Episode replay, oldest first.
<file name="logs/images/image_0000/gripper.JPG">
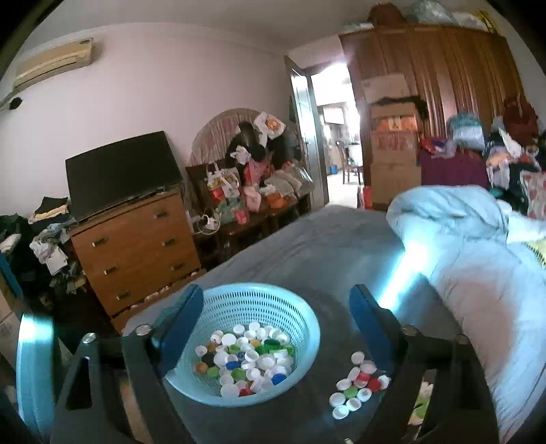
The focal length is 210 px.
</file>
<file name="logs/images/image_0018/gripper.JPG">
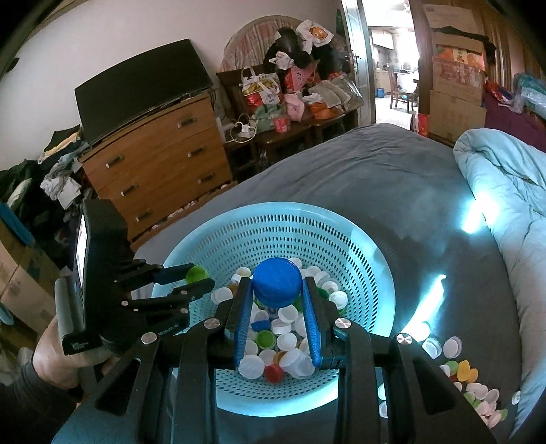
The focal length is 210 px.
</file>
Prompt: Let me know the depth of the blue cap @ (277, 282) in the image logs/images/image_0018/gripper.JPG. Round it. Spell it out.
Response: twelve centimetres

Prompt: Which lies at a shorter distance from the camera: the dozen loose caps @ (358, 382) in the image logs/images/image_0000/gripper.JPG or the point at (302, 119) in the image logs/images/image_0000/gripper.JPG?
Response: the dozen loose caps @ (358, 382) in the image logs/images/image_0000/gripper.JPG

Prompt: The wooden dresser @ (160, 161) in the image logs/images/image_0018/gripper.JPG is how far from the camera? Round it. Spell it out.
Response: ninety-five centimetres

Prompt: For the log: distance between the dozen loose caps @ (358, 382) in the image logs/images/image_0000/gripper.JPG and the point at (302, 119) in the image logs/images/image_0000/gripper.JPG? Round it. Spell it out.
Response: two hundred forty-four centimetres

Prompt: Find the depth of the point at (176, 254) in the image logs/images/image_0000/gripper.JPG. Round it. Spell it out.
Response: one hundred twenty-six centimetres

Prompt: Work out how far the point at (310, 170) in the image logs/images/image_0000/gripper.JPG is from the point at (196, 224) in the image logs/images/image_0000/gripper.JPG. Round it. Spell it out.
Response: one hundred forty-nine centimetres

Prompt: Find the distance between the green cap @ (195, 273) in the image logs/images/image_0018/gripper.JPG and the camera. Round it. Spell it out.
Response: twenty-three centimetres

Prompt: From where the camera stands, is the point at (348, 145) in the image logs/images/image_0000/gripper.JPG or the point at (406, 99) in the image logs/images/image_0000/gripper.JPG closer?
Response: the point at (406, 99) in the image logs/images/image_0000/gripper.JPG

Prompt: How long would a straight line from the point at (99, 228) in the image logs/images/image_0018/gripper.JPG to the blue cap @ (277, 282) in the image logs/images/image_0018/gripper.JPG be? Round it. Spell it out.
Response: eleven centimetres

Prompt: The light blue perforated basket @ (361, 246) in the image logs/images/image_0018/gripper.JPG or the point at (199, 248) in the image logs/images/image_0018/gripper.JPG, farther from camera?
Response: the point at (199, 248) in the image logs/images/image_0018/gripper.JPG

